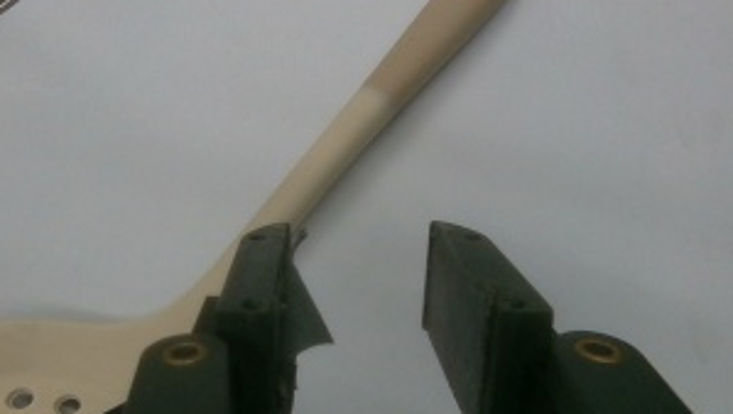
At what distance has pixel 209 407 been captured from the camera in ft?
0.189

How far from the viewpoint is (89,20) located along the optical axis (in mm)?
237

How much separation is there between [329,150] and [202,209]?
52mm

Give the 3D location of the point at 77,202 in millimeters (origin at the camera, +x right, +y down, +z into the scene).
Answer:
(-109, -2, 191)

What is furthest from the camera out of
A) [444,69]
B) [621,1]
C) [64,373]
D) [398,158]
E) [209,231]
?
[621,1]

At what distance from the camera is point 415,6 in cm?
25.0

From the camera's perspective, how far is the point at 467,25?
226 millimetres

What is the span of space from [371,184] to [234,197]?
52 mm

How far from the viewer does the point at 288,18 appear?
24.3cm

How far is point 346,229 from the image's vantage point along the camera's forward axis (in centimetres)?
19.3

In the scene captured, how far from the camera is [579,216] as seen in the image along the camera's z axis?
0.201m

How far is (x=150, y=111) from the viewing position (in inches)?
8.41

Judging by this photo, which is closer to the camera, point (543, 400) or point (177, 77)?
point (543, 400)

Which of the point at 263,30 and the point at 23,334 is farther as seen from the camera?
the point at 263,30

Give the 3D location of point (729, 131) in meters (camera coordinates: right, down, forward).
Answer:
(0.141, -0.029, 0.225)

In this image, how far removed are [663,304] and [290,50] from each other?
0.567 feet

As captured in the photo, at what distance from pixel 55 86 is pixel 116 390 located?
14.0 cm

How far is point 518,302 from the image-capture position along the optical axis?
77 mm

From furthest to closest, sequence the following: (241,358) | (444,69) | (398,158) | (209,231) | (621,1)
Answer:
(621,1) → (444,69) → (398,158) → (209,231) → (241,358)

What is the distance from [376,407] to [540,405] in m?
0.097

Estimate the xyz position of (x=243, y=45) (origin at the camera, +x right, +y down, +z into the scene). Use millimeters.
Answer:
(-54, -71, 234)

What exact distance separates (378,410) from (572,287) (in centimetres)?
7.8

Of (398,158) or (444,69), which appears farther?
(444,69)
